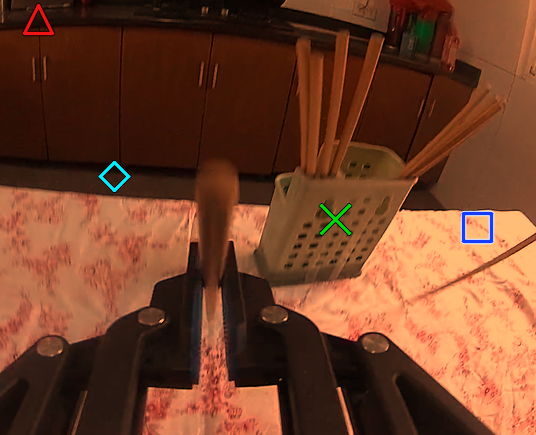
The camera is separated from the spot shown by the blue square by 21 in.
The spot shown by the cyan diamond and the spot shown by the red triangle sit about 32 in from each other.
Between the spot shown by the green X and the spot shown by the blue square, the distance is 17 in.
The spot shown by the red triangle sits 36 in from the camera.
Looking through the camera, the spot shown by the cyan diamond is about 56 in away.
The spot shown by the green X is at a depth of 12 in.
